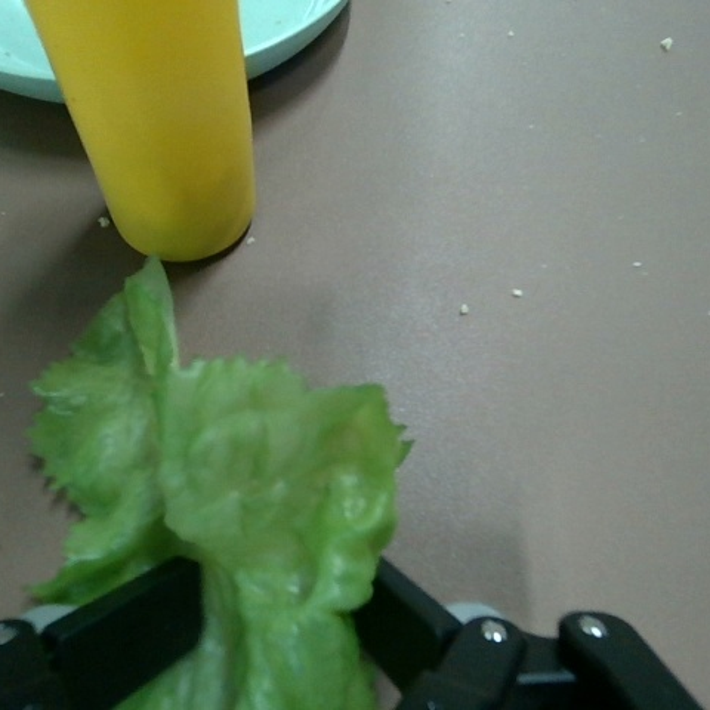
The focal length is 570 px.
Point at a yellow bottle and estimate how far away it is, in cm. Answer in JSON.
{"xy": [147, 70], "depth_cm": 11.7}
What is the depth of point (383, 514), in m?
0.12
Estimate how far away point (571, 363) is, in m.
0.17
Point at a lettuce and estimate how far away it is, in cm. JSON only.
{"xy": [232, 466], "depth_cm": 11.5}
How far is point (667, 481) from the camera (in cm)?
16.0
